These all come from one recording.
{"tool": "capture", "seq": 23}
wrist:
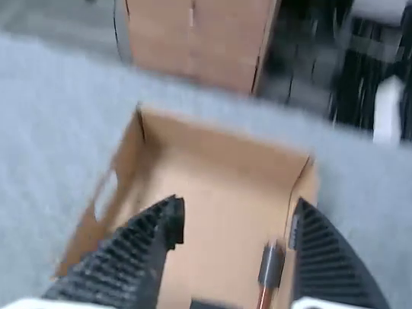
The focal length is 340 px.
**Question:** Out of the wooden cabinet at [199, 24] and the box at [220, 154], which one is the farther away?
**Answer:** It would be the wooden cabinet.

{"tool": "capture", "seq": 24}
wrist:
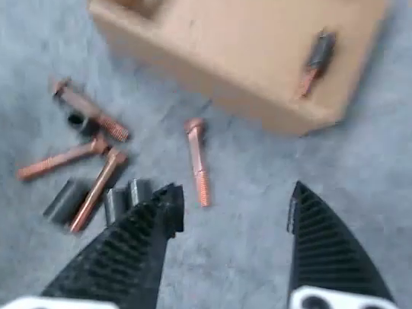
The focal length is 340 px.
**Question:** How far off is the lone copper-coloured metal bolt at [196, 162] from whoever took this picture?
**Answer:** It's about 0.278 metres away.

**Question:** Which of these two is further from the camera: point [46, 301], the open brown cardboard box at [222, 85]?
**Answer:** That's the open brown cardboard box at [222, 85].

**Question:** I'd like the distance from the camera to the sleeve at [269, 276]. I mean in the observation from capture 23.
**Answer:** Close to 0.317 metres.

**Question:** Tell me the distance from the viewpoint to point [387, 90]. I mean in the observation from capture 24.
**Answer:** It's about 0.313 metres away.

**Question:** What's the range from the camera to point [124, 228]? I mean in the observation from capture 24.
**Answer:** Close to 0.108 metres.

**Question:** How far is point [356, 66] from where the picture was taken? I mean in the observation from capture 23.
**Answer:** The camera is 1.135 metres from point [356, 66].

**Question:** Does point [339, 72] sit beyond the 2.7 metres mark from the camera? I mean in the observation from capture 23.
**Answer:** No

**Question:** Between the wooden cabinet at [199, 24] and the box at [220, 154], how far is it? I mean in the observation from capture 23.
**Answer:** Close to 0.704 metres.

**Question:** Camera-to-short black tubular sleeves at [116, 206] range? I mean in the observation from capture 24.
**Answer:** It's roughly 0.262 metres from the lens.

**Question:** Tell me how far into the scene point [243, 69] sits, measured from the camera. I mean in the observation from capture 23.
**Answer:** Depth: 1.055 metres.

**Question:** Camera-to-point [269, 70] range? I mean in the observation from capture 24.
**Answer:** Around 0.302 metres.

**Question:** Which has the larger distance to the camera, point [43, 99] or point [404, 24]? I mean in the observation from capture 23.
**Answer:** The more distant is point [404, 24].

